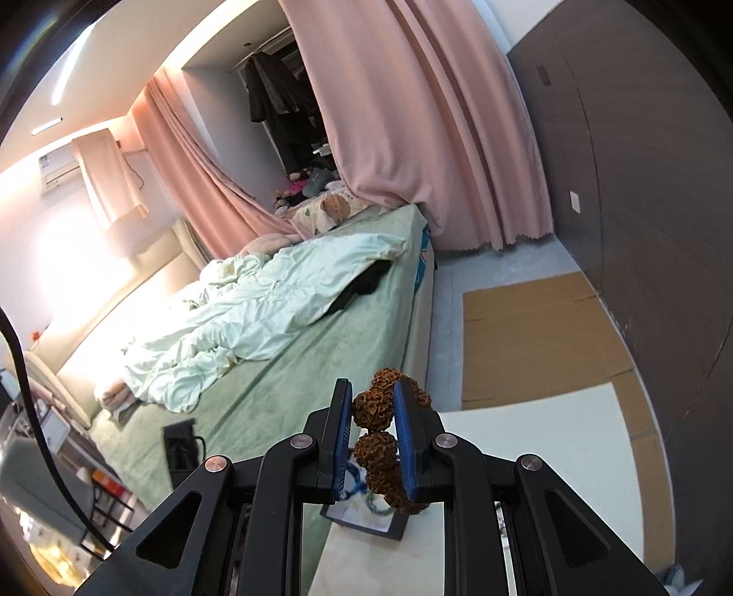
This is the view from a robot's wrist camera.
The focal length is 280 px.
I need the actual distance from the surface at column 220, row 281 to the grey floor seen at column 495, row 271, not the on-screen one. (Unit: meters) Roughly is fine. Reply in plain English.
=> The surface at column 220, row 281 and the grey floor seen at column 495, row 271 sit about 1.56 meters from each other.
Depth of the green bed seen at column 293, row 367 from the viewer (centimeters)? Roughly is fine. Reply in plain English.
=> Along the camera's viewing axis, the green bed seen at column 293, row 367 is 72 centimeters out.
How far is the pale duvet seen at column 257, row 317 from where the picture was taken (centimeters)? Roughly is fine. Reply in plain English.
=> The z-distance from the camera to the pale duvet seen at column 257, row 317 is 95 centimeters.
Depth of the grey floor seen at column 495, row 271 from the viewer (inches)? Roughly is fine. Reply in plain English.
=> From the viewpoint of this photo, the grey floor seen at column 495, row 271 is 59 inches away.
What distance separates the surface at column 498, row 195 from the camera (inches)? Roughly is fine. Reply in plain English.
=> The surface at column 498, row 195 is at a depth of 54 inches.
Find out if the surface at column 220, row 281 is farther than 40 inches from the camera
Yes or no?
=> yes
